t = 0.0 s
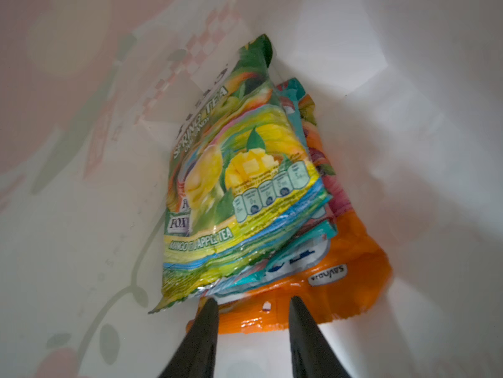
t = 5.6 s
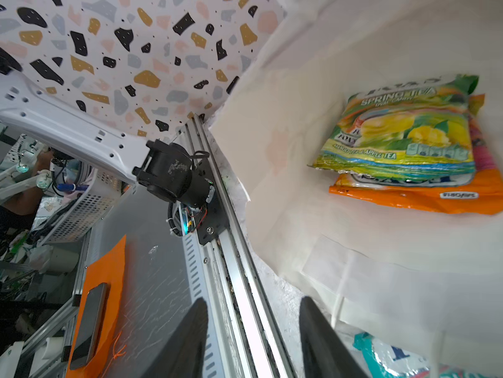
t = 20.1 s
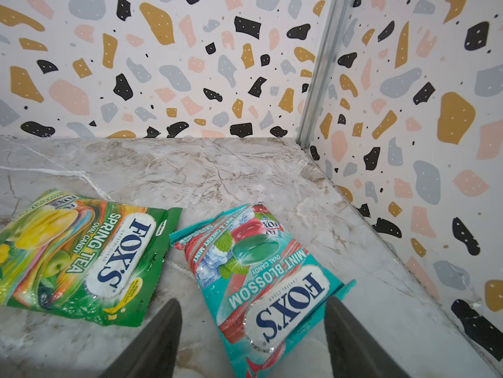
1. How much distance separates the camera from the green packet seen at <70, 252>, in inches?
7.8in.
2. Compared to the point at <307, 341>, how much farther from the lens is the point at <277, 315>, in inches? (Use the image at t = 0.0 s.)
2.2in.
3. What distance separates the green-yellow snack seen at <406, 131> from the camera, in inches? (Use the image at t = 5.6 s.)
8.4in.
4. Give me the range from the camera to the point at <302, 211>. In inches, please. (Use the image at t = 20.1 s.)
12.8in.
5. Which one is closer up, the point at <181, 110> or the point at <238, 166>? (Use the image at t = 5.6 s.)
The point at <238, 166>.
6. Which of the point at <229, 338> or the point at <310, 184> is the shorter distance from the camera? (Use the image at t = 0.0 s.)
The point at <310, 184>.
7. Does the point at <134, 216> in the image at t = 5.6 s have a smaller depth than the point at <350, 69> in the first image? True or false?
False.
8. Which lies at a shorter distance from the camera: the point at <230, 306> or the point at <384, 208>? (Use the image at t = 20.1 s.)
The point at <230, 306>.
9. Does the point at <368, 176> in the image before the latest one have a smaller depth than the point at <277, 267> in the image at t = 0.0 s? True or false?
False.
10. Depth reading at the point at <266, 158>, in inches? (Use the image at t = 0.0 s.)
4.7in.
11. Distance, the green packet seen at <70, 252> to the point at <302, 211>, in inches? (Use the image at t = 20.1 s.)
11.0in.
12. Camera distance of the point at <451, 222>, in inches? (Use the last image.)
10.9in.
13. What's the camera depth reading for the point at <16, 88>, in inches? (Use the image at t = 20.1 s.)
14.3in.
